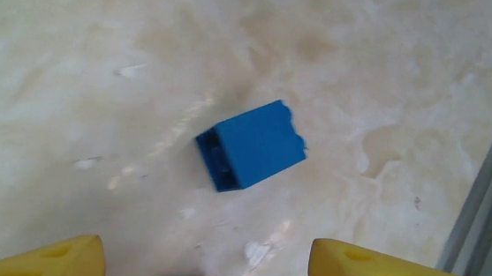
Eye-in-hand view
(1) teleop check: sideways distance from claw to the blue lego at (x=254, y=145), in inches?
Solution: 0.9 right
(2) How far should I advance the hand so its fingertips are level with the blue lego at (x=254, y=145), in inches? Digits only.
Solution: 2.9
